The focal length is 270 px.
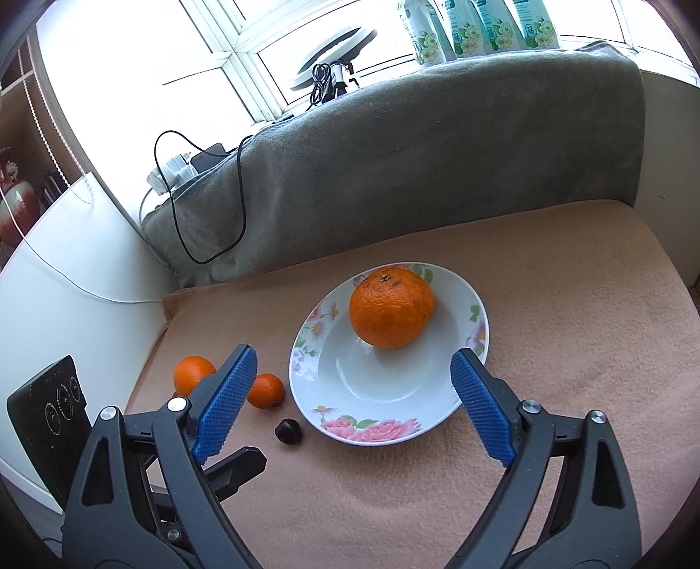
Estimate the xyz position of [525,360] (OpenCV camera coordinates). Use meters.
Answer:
(0.139, 0.067, 0.176)

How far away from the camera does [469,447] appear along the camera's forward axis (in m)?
0.153

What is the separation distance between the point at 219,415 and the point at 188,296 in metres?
0.516

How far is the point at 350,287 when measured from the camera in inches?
11.46

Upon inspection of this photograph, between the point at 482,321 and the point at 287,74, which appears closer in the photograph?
the point at 482,321

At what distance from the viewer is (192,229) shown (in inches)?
14.74

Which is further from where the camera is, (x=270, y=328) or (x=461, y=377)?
(x=270, y=328)

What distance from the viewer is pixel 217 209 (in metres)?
0.339

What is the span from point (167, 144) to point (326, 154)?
1.830 ft

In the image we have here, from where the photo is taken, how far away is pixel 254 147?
0.282 metres

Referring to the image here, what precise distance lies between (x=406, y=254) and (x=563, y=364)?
210 mm

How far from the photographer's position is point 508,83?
0.167 metres

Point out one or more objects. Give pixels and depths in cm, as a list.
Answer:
- small tangerine (265, 390): 24.0 cm
- white floral plate (306, 385): 23.0 cm

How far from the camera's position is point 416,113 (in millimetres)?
213

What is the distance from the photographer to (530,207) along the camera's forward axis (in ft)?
0.847

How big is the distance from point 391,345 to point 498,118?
234 millimetres

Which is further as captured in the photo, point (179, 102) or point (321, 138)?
point (179, 102)

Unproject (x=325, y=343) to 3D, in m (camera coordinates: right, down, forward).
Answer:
(-0.027, 0.068, 0.267)
